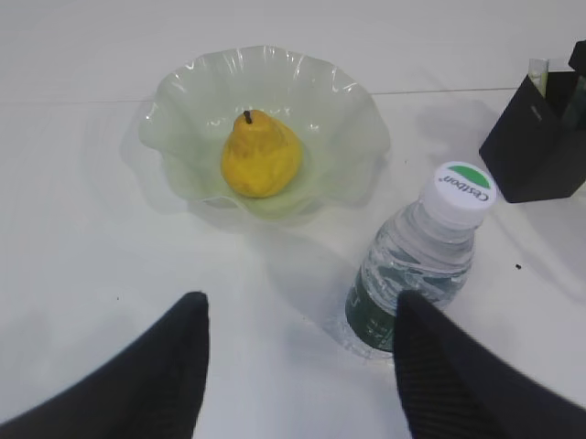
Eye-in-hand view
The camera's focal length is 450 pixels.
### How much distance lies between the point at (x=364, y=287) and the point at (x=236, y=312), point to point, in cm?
11.6 centimeters.

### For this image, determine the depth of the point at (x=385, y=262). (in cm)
26.1 centimeters.

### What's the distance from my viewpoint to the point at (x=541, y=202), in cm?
45.2 centimeters.

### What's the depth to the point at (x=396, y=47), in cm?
58.7 centimeters.

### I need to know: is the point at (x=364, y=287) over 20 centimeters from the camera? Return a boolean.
True

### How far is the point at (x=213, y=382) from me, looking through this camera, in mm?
319 millimeters.

